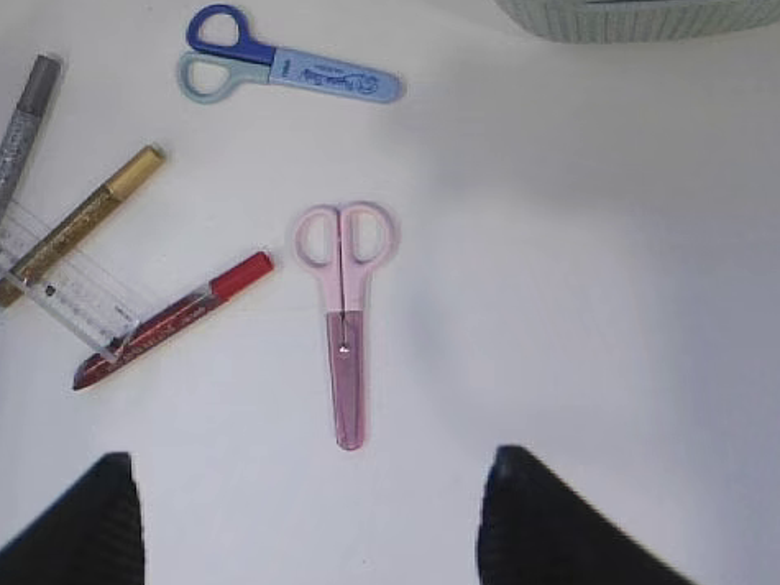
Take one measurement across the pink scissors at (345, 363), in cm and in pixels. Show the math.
Physical size ≈ 12.3 cm
Endpoints: (345, 206), (345, 449)
Apparent size = 449 - 206 = 243 px
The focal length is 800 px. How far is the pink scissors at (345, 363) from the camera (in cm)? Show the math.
Distance from the camera = focal length · physical size / apparent size = 800 · 12.3 / 243 = 40.5 cm
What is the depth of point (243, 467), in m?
0.423
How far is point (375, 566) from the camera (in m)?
0.399
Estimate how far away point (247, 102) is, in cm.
43.1
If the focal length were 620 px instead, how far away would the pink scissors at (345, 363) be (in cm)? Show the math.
Distance from the camera = focal length · physical size / apparent size = 620 · 12.3 / 243 = 31.4 cm
